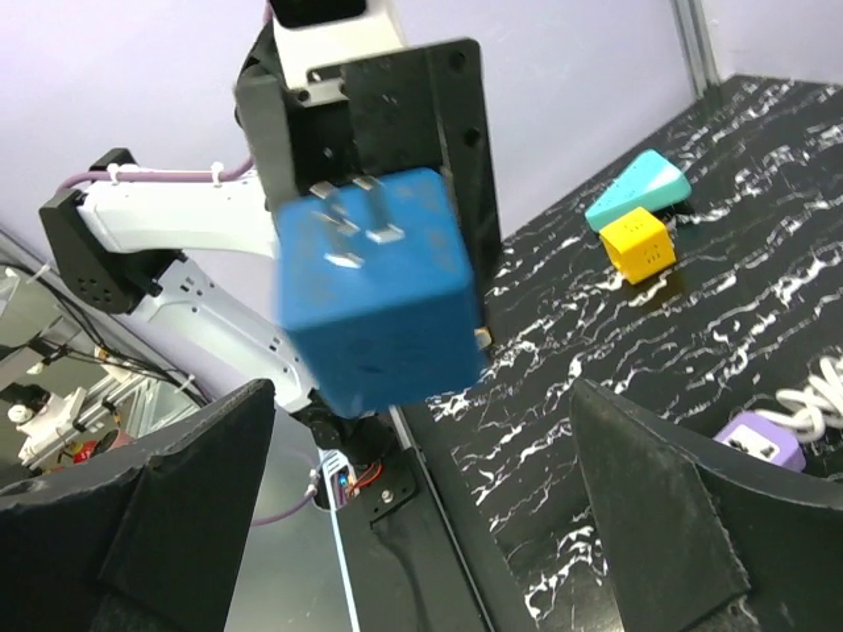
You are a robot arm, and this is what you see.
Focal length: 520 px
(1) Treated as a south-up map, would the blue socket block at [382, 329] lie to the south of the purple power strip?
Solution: yes
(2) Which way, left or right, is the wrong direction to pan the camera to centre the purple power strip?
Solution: left
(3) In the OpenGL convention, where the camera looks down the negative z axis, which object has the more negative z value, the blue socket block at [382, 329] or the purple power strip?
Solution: the purple power strip
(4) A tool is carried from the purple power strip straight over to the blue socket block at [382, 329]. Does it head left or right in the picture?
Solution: left
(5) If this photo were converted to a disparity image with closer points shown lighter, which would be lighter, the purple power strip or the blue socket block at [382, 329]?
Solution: the blue socket block
